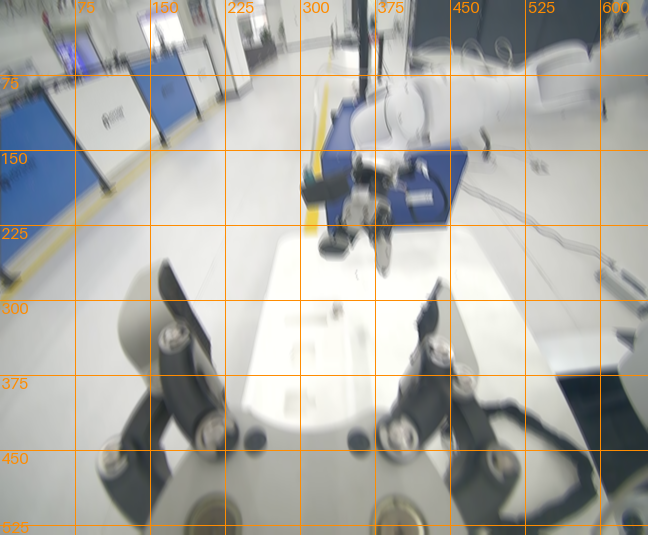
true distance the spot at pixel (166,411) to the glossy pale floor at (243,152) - 11.2ft.
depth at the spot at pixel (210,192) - 7.9ft.
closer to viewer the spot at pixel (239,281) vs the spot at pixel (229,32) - The spot at pixel (239,281).
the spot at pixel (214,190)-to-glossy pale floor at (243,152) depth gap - 2.0ft.
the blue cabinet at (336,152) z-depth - 2.4ft.
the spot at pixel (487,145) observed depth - 7.1ft.
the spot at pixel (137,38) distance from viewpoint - 13.8ft.
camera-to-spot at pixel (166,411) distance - 0.3ft.
